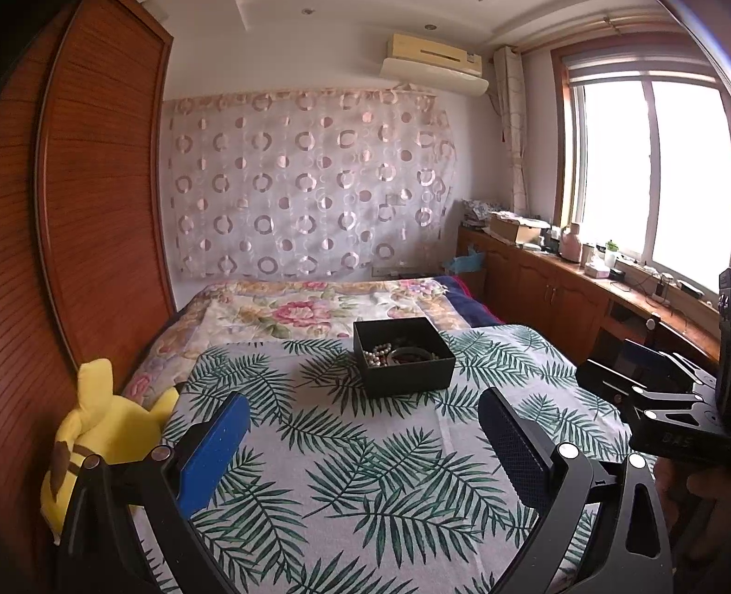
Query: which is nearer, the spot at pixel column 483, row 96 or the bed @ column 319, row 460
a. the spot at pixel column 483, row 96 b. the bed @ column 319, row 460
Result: b.
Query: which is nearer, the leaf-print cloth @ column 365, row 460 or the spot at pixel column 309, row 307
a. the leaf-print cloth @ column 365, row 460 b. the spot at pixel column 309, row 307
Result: a.
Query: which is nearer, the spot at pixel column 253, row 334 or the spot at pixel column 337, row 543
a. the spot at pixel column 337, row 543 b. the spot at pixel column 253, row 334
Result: a.
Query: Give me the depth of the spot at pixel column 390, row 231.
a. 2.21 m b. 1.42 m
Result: a.
